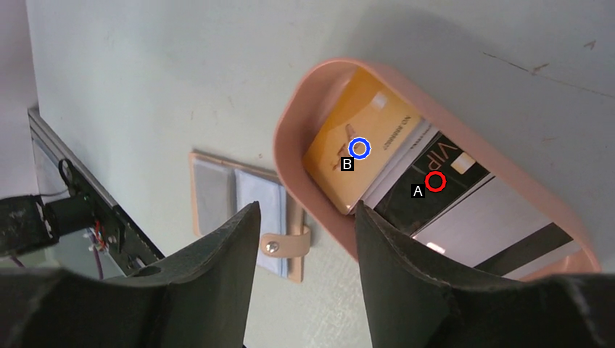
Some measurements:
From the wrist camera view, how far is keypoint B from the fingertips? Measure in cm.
about 7.1 cm
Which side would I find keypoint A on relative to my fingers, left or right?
right
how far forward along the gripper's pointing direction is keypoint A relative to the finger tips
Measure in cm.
about 3.2 cm
